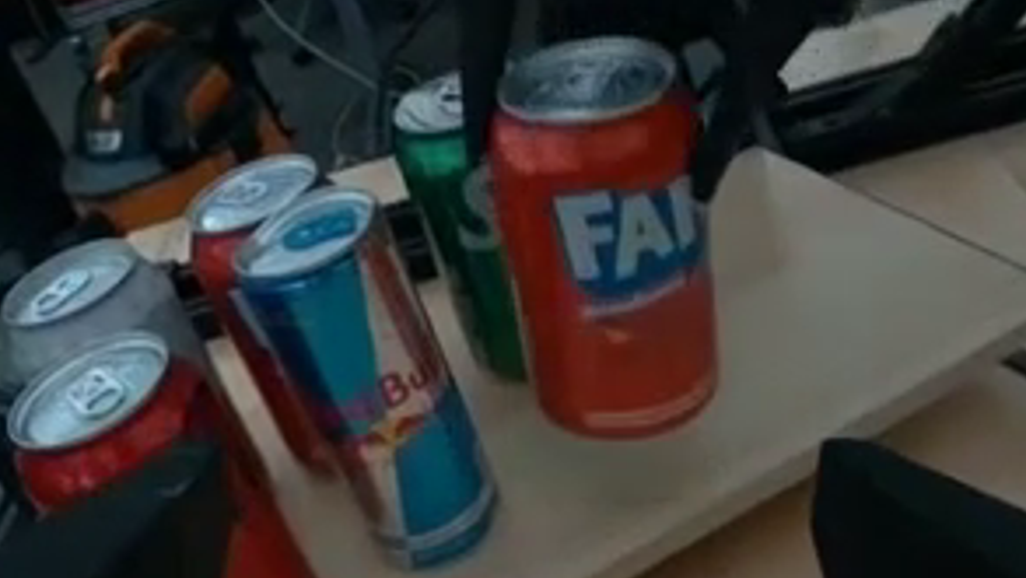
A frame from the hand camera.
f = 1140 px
- width (the red Fanta can): 6cm
- the red Fanta can length estimate: 13cm
- more distant of the light-wood shelf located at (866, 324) / the red Fanta can: The light-wood shelf
- 3D dist the light-wood shelf to the red Fanta can located at (607, 257): 17cm
